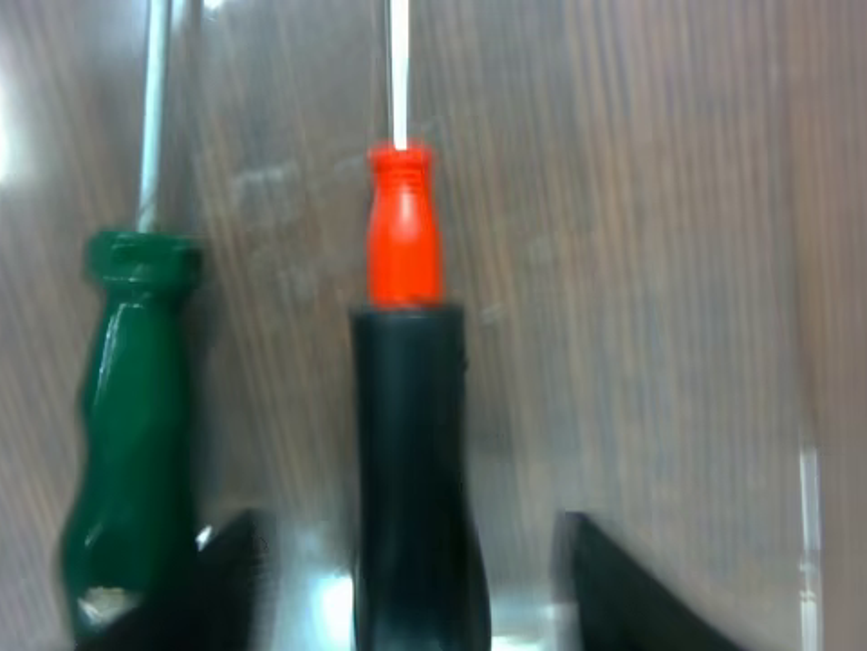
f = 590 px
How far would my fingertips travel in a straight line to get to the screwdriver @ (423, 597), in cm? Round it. 1cm
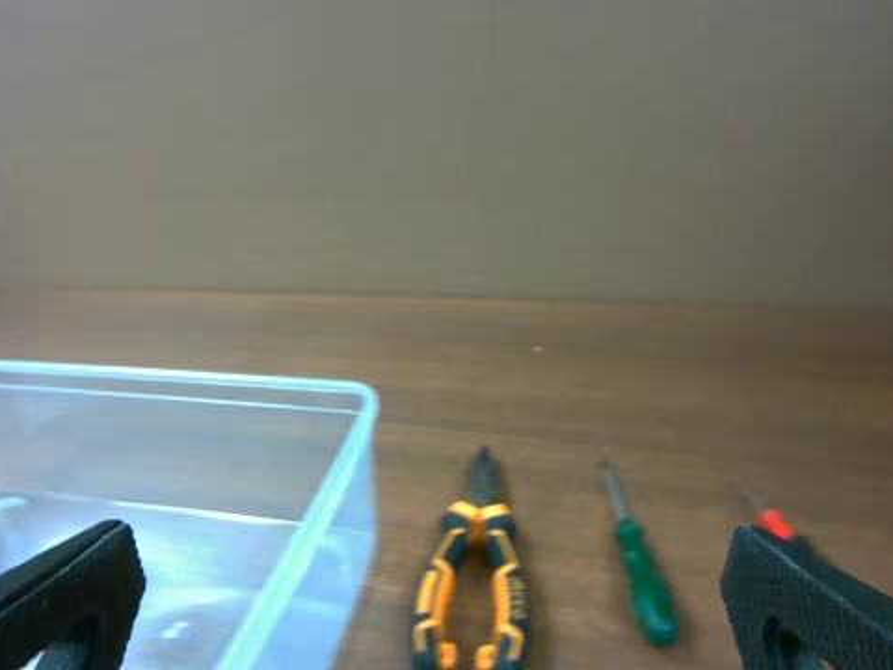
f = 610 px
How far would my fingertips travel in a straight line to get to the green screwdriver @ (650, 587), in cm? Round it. 23cm
